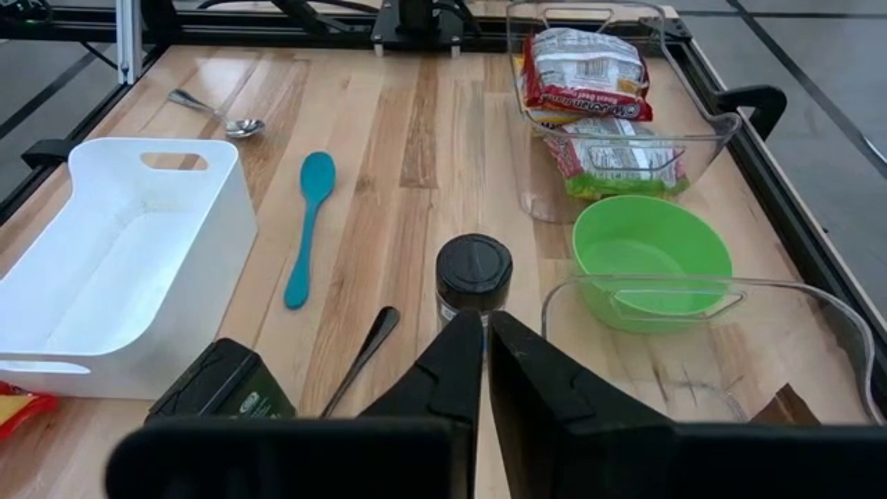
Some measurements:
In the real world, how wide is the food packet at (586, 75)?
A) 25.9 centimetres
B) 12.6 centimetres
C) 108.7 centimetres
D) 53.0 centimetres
B
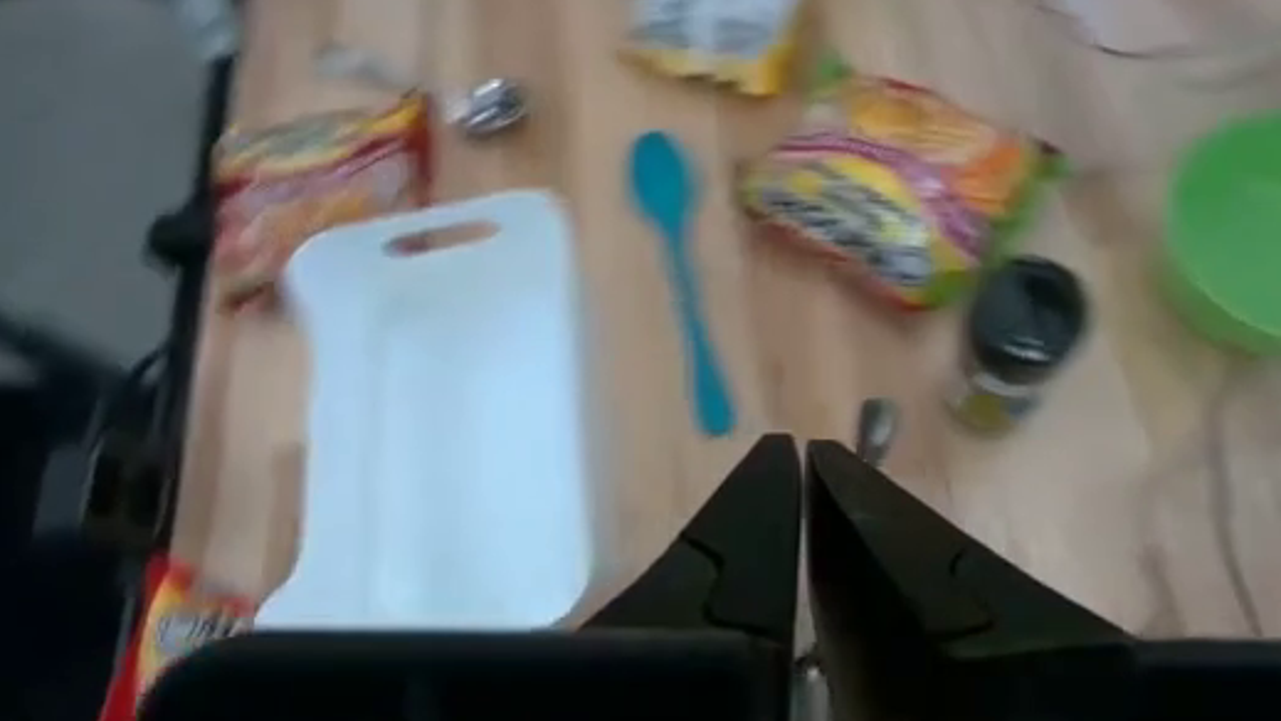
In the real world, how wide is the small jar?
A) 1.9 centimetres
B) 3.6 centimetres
B
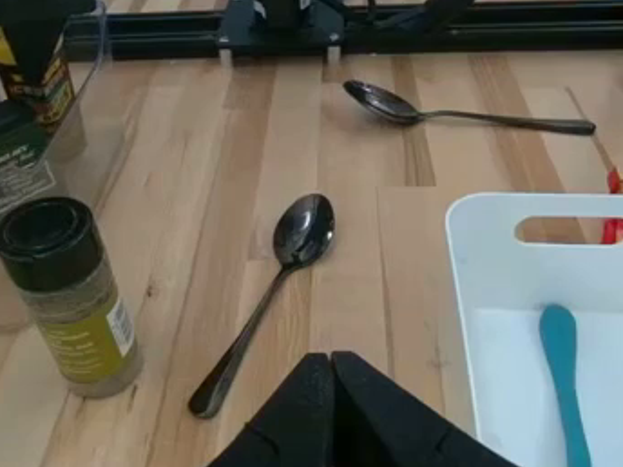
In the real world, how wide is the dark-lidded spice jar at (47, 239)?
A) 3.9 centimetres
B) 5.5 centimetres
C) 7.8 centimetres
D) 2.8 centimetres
A
